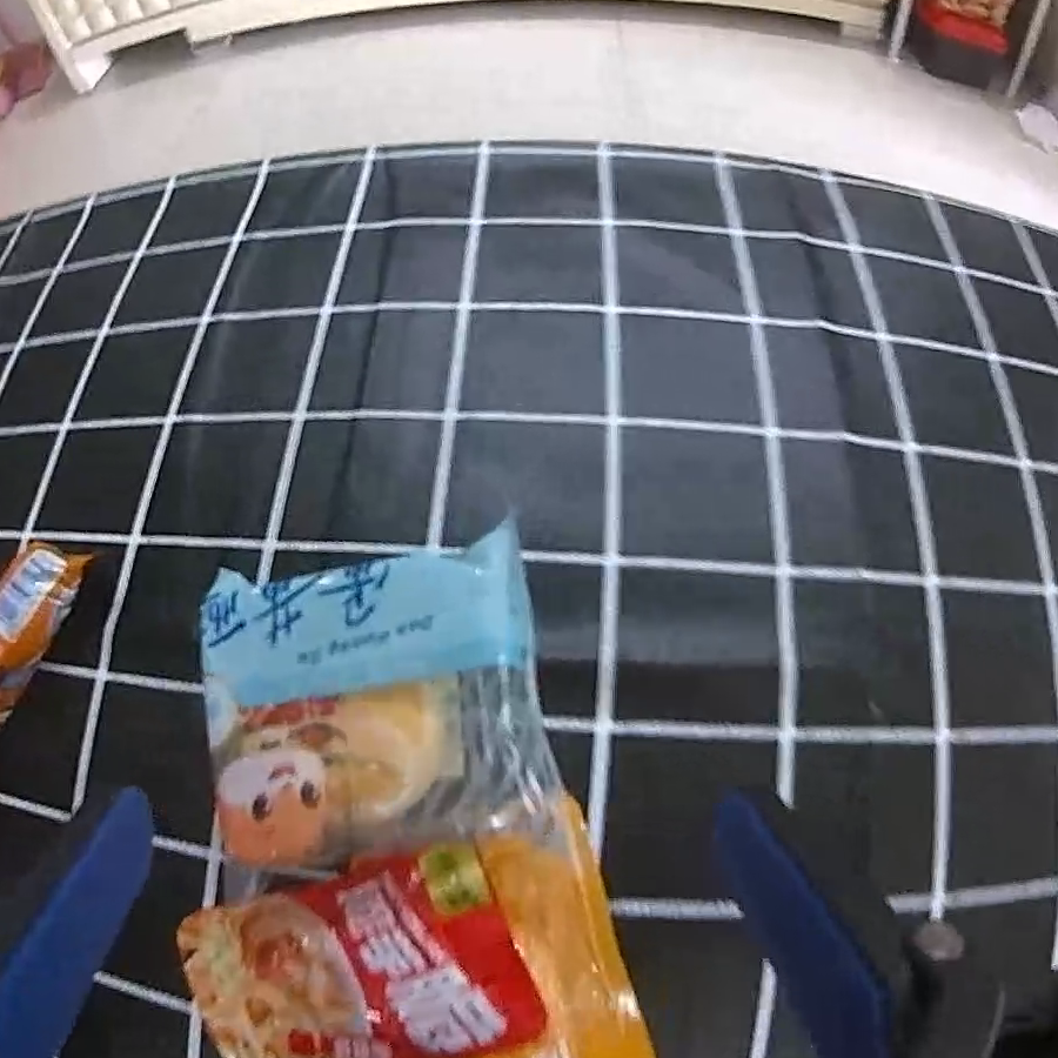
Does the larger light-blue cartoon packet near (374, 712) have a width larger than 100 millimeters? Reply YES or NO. NO
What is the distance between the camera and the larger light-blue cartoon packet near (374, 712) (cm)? 15.9
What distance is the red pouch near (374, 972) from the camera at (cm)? 15.5
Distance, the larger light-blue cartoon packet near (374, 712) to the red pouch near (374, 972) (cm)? 6.4
